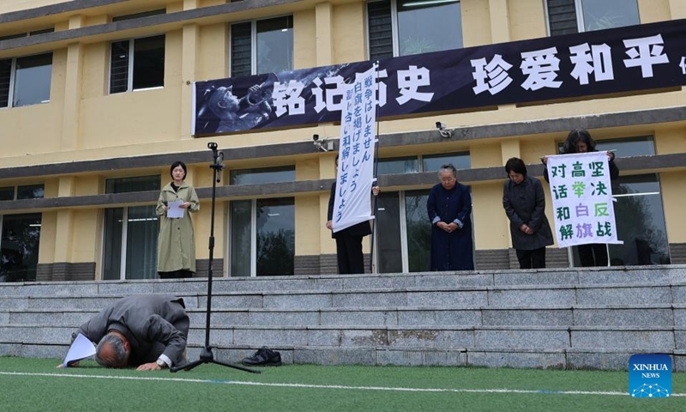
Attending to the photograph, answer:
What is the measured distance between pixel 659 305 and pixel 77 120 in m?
11.1

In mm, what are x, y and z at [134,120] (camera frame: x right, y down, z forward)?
(-4151, -1696, 11828)

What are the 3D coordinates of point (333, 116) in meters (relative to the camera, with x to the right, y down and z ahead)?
(-0.18, -1.60, 10.64)

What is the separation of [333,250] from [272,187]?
5.25 feet

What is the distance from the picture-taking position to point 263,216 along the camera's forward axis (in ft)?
36.6

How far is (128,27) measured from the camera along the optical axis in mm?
11977

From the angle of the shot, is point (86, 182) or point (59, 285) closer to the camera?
point (59, 285)

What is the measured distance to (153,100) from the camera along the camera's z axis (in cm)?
1180

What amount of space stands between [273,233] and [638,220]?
6141 mm

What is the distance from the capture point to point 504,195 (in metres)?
6.90

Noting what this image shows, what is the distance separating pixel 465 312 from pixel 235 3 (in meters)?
8.45

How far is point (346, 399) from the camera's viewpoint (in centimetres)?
346

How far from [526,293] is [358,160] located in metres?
2.65

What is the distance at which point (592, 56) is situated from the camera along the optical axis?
945 centimetres

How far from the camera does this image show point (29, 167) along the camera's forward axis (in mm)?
11922

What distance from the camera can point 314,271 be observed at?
10.4m

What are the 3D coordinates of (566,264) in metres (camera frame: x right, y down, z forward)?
(3.46, 0.91, 9.20)

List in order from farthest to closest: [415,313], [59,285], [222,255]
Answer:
[222,255] → [59,285] → [415,313]

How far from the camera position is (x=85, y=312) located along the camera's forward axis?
679 cm

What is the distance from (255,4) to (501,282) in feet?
25.4

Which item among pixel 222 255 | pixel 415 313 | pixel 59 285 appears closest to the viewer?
pixel 415 313

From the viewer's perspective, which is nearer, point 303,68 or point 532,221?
point 532,221

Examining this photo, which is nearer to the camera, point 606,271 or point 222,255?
point 606,271
